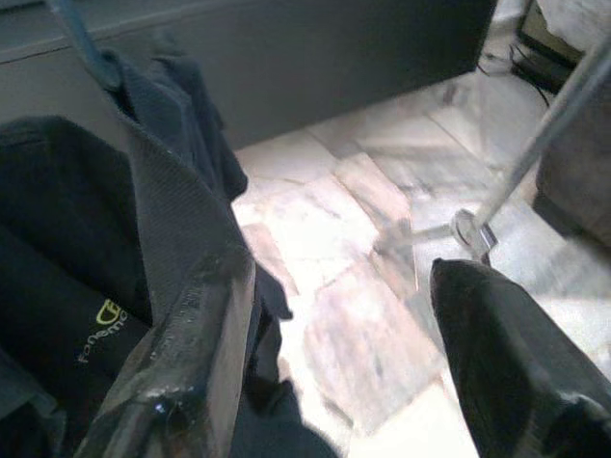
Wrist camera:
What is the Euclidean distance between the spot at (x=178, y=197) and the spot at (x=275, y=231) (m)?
Approximately 0.945 m.
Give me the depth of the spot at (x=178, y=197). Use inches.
That's 4.2 in.
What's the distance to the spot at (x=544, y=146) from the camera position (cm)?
I'd say 50.8 cm.
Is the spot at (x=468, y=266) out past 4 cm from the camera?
Yes
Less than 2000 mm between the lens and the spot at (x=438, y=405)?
Yes
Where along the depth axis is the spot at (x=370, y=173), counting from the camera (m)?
1.154 m, roughly.
